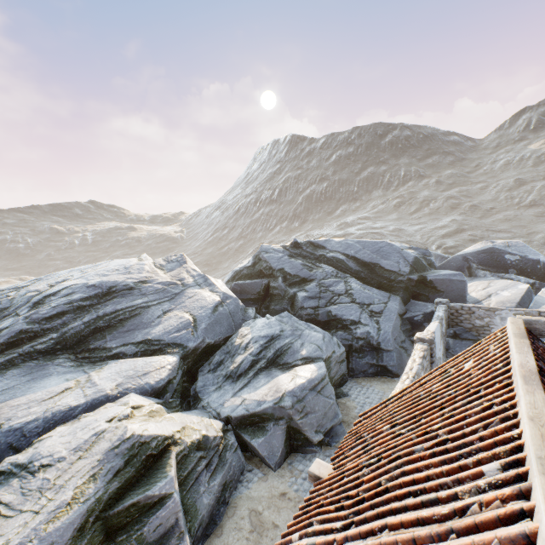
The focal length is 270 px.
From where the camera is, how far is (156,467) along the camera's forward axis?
22.4 ft

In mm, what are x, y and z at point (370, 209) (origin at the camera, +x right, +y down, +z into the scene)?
(25740, -16748, 71938)

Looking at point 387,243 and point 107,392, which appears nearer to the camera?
point 107,392

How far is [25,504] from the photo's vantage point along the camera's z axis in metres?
5.75

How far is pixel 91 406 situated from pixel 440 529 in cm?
1027

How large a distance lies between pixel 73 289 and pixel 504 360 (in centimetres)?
1851

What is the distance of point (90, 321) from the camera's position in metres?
13.6

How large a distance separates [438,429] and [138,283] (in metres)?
16.1

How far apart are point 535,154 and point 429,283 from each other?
246ft

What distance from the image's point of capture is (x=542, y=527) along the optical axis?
173 centimetres

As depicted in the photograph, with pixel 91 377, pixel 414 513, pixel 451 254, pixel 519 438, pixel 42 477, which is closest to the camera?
pixel 519 438

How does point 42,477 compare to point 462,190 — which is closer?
point 42,477

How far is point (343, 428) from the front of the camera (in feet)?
35.3

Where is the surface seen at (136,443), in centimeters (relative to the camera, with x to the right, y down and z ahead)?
(-338, 425, 679)

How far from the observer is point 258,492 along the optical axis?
8.63 m

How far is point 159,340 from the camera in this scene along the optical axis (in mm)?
12562

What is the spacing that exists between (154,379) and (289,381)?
5161mm

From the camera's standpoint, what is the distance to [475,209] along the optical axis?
52.2m

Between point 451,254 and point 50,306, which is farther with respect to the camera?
point 451,254

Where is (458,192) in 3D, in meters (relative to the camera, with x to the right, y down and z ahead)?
(42.74, -18.48, 62.59)

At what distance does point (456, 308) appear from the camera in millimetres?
15625

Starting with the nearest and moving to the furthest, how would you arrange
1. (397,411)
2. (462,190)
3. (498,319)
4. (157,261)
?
1. (397,411)
2. (498,319)
3. (157,261)
4. (462,190)

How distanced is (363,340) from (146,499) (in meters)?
11.8
